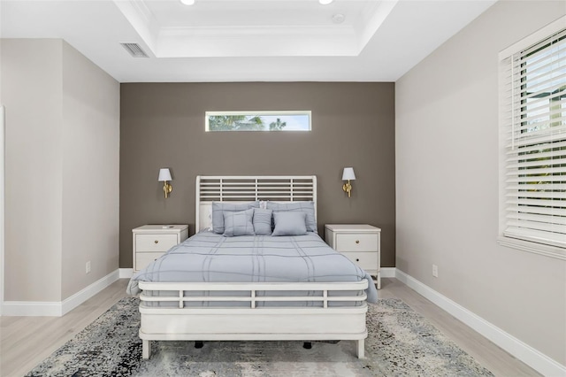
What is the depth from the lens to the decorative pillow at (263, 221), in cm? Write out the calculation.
Edge pixels: (262, 208), (262, 235)
Real size across the view ≈ 33.6 cm
Size in pixels = 235 - 208 = 27 px
Focal length ≈ 320 px
Distance = focal length · real size / size in pixels = 320 · 33.6 / 27 = 398.2 cm
